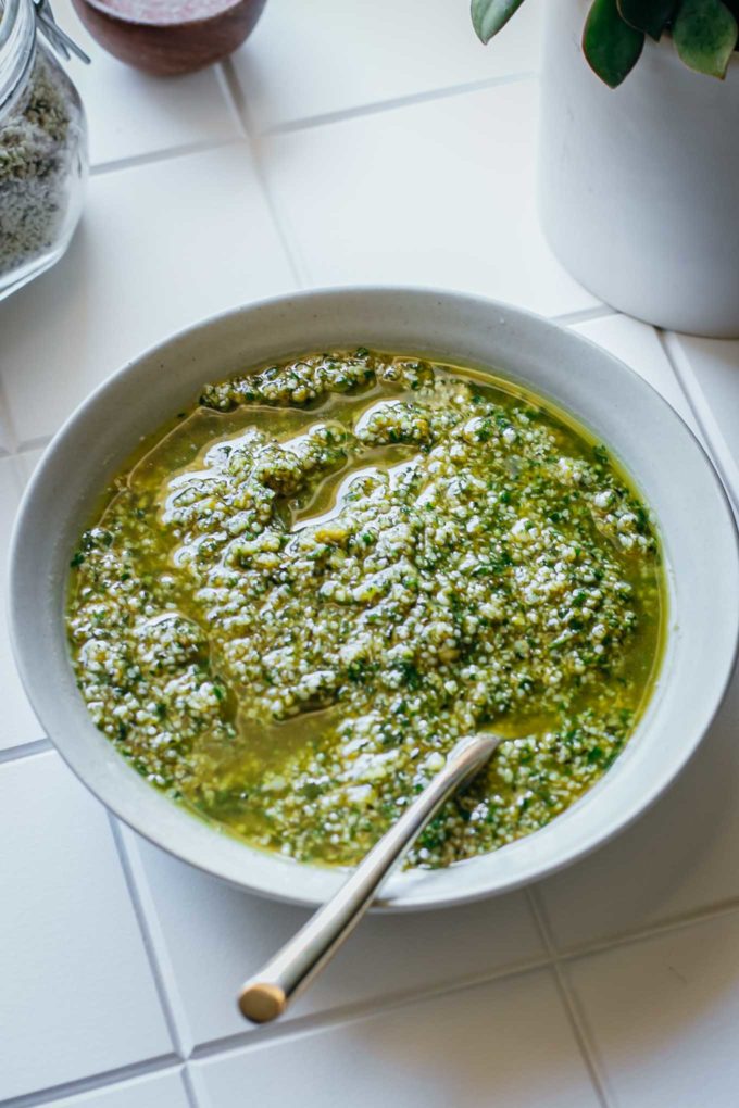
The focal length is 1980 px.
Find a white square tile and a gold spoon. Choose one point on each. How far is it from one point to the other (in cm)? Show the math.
White square tile: at (354, 962), depth ≈ 51.9 cm
Gold spoon: at (355, 892), depth ≈ 47.3 cm
Offset across the image ≈ 2.7 cm
Depth offset = 51.9 − 47.3 = 4.6 cm
Total distance = √(offset across the image² + depth offset²) = √(2.7² + 4.6²) = 5.3 cm
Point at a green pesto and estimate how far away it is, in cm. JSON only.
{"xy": [370, 606], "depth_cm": 54.1}
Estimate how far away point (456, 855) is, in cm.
50.5
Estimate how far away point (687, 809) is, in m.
0.541
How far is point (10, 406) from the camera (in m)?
0.607
